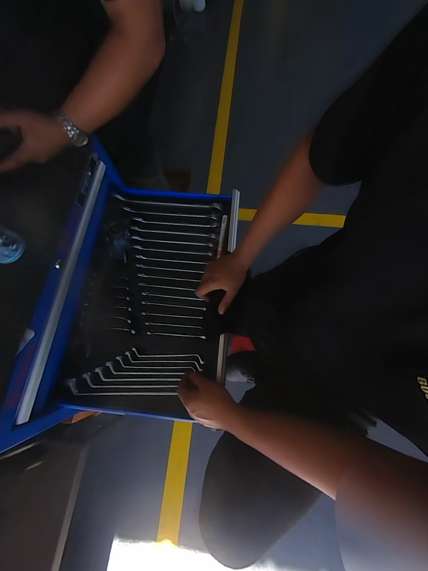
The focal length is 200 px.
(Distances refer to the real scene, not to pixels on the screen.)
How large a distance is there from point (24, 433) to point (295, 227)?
0.74 metres

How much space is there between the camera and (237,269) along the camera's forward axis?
44.9cm

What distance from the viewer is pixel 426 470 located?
0.26 m

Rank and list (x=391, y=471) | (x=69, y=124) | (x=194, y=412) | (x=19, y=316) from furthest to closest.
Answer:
1. (x=19, y=316)
2. (x=69, y=124)
3. (x=194, y=412)
4. (x=391, y=471)

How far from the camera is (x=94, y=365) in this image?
48.1 cm

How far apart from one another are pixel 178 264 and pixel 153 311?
0.14 meters

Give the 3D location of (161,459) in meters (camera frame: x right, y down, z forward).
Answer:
(-0.430, 1.414, 1.612)

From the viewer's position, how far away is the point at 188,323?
0.51 metres

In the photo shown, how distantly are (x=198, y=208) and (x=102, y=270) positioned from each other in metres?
0.33

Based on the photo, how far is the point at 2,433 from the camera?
332 millimetres

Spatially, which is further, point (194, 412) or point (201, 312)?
point (201, 312)

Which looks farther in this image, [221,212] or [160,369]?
[221,212]

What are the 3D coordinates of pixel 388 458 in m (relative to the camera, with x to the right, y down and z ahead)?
(0.248, 0.246, 0.282)

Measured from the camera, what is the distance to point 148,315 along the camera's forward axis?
51.1 cm

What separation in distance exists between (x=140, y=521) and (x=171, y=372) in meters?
1.66

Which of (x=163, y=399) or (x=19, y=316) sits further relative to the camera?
(x=19, y=316)

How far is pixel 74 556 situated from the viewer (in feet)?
3.47

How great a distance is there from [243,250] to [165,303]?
0.796 ft

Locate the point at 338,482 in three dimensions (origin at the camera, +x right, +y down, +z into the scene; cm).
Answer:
(17.5, 27.7, 27.8)

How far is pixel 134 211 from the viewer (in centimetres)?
59.2

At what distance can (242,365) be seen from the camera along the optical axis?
2.416 feet

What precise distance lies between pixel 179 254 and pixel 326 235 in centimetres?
39.4

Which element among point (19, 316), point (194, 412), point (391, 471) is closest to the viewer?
point (391, 471)
